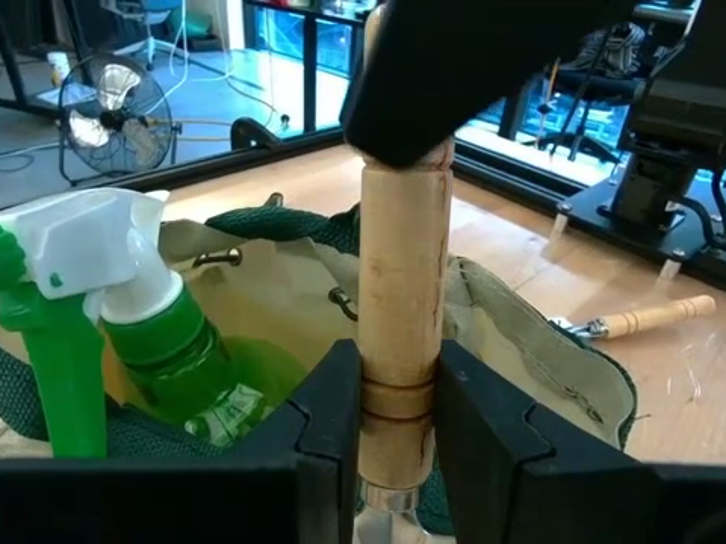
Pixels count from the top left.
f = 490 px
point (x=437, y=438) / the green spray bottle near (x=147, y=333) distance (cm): 11
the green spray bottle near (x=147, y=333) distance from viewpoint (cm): 16
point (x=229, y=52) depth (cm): 427
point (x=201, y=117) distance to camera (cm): 321
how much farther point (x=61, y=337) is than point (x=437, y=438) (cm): 3
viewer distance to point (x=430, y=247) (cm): 9
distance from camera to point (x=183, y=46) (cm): 419
